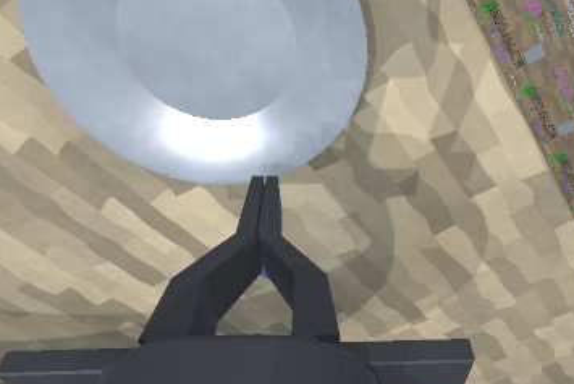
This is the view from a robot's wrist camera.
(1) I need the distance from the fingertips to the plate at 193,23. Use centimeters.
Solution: 10.8
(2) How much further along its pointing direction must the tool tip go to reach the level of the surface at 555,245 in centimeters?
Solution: 9.0
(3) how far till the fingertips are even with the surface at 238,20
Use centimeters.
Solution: 9.4
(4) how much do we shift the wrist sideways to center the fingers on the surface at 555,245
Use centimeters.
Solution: 19.7 to the right
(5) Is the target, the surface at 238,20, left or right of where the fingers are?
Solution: left
